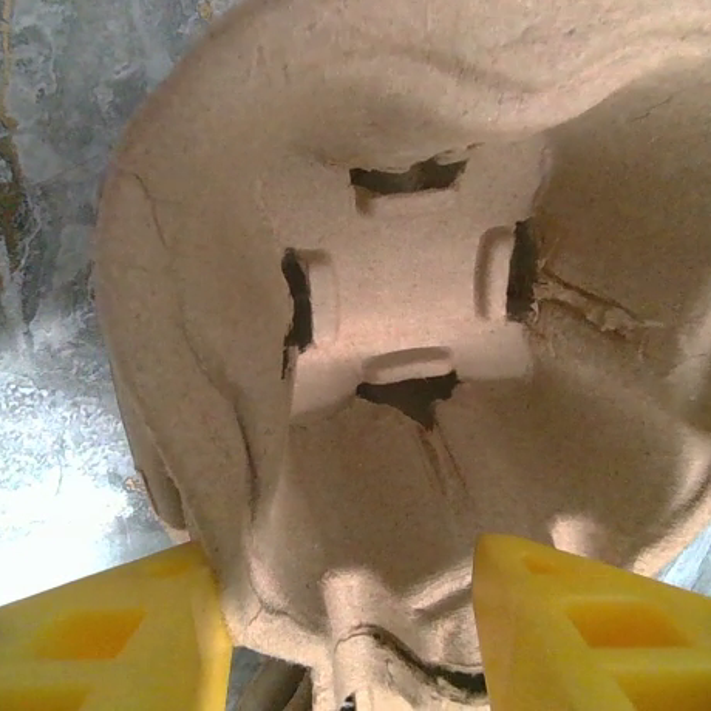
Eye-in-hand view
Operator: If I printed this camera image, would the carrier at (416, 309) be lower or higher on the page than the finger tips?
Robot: higher
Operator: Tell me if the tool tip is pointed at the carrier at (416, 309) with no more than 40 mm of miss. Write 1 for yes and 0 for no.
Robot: 1
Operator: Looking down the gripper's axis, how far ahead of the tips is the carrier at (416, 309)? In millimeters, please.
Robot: 60
